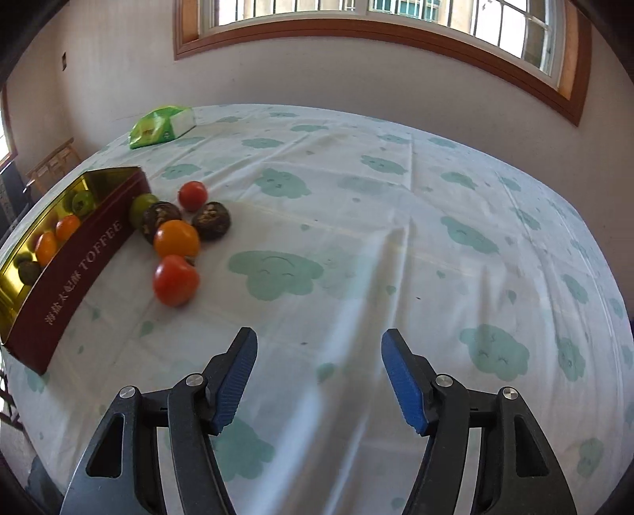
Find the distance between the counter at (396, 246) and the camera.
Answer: The counter at (396, 246) sits about 0.196 m away.
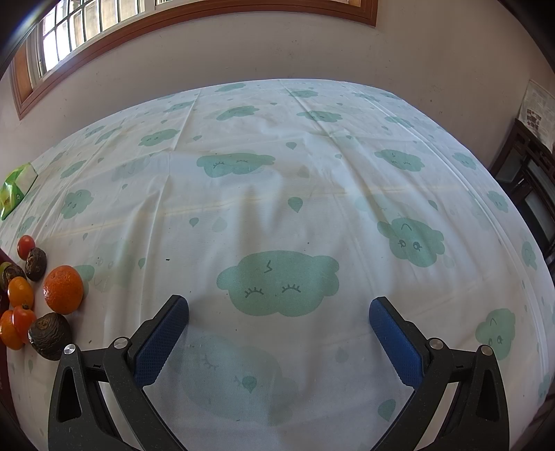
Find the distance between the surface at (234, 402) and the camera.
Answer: The surface at (234, 402) sits about 0.080 m away.
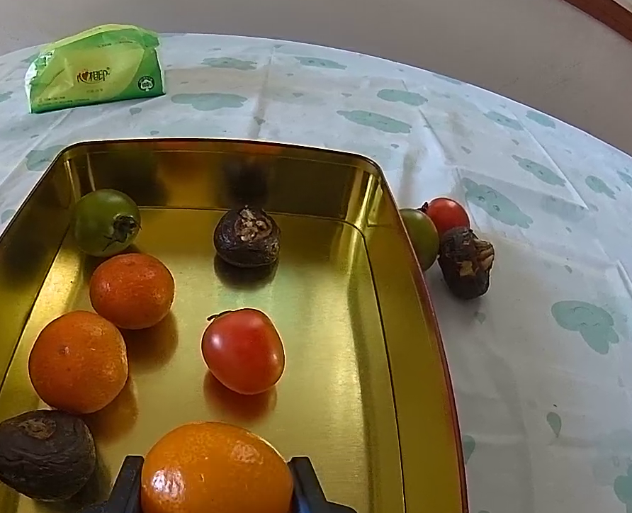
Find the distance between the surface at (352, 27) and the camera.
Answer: The surface at (352, 27) sits about 0.769 m away.
